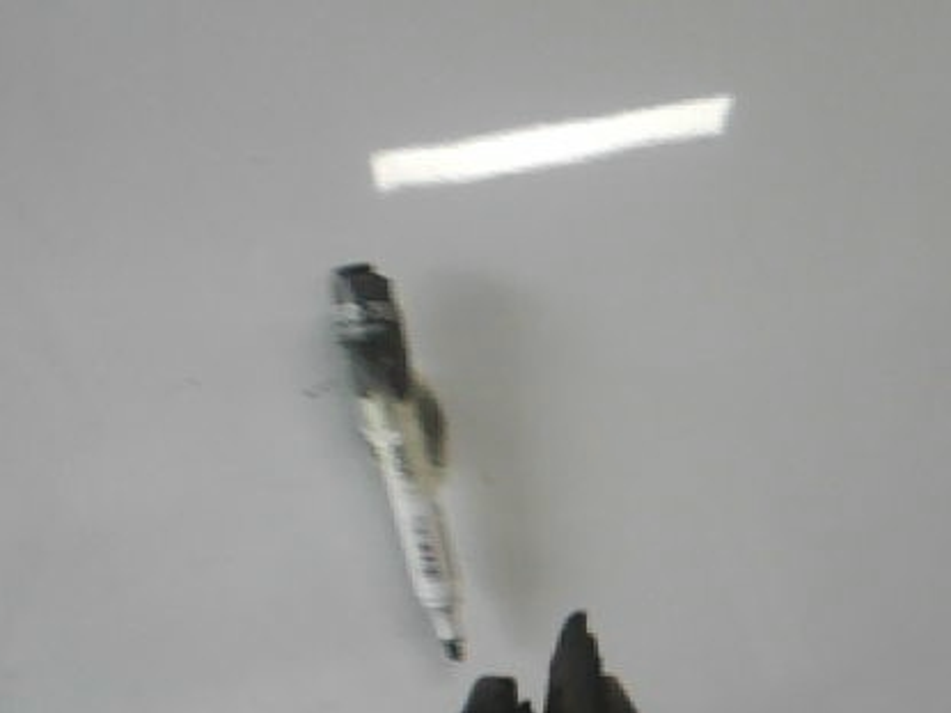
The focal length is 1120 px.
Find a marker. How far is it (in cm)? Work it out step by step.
Position in the image: (399, 413)
Edges: (350, 264), (460, 602)
Apparent size = sqrt((460 - 350)^2 + (602 - 264)^2) = 355 px
Physical size ≈ 12.0 cm
Depth = focal length * physical size / apparent size = 1120 * 12.0 / 355 = 37.9 cm
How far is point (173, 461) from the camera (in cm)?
38.0
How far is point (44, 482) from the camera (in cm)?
37.5
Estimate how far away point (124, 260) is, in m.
0.364
